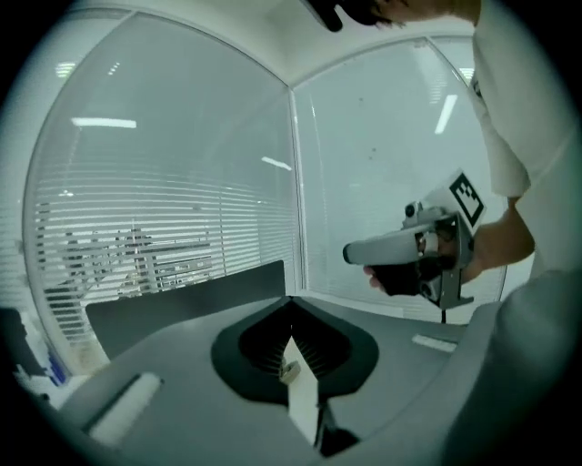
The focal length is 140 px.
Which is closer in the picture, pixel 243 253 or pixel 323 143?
pixel 243 253

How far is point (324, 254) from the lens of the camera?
2.624ft

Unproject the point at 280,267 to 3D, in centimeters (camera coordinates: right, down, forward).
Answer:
(-5.6, 18.1, 68.1)

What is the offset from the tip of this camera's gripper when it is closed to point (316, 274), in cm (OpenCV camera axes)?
(14.6, 21.9, 72.9)

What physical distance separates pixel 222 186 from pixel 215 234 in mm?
191

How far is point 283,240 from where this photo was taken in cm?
76.3

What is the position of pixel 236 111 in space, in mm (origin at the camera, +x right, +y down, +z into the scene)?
(-262, -576, 508)

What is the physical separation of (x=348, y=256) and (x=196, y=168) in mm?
544

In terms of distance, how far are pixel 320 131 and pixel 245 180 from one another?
1.907ft

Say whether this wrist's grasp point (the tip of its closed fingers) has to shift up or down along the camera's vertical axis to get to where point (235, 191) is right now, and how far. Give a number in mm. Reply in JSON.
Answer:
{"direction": "up", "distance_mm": 221}

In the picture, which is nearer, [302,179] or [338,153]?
[338,153]

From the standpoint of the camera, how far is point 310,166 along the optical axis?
813 mm

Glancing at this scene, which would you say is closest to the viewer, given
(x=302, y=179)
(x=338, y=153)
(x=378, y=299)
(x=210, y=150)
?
(x=210, y=150)

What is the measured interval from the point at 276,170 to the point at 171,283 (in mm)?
700

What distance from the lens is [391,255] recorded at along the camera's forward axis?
12.3cm

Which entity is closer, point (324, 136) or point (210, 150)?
point (210, 150)

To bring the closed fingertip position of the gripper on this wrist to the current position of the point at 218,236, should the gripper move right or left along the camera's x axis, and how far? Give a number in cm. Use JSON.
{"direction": "left", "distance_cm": 28.4}

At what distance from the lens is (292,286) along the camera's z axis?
0.83 meters

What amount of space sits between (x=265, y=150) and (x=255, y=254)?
21.02 inches

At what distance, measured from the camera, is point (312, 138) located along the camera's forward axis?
78.3 centimetres

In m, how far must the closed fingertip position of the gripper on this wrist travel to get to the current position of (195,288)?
0.43

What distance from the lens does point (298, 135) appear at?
2.770 feet

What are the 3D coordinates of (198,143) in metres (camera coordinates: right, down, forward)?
(-0.346, -0.329, 0.402)

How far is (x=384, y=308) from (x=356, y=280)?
0.649 ft

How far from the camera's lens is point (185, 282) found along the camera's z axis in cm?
37.1

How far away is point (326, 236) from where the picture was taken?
0.79 metres

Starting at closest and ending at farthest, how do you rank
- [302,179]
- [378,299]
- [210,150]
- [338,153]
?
[210,150] → [378,299] → [338,153] → [302,179]
